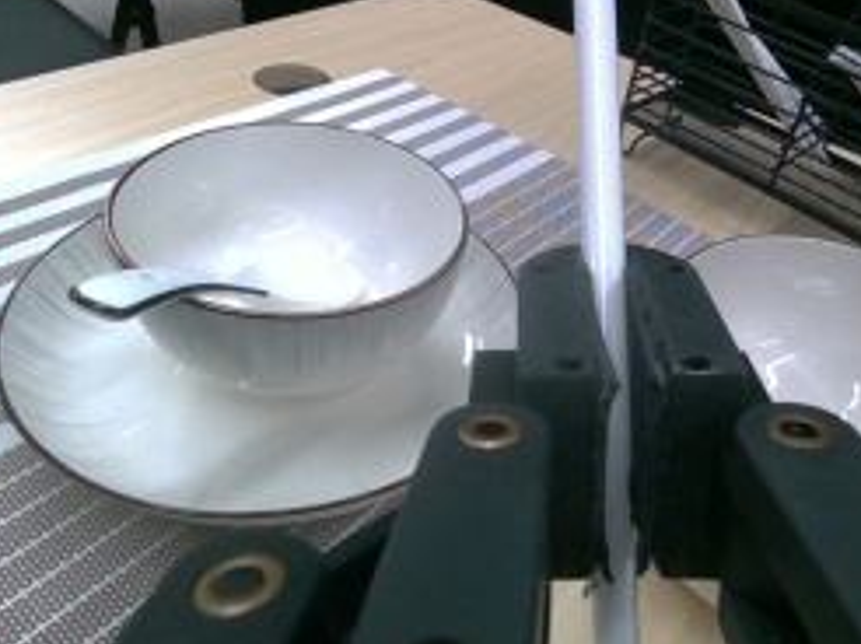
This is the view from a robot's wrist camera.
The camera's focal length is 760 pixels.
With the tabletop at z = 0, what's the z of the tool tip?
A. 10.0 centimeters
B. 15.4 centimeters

B

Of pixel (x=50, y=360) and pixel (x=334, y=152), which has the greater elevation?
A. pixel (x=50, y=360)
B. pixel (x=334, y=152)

B

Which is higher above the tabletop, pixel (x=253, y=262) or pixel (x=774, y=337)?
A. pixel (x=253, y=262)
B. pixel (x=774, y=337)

B

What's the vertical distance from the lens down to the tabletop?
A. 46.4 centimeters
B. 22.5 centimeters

B

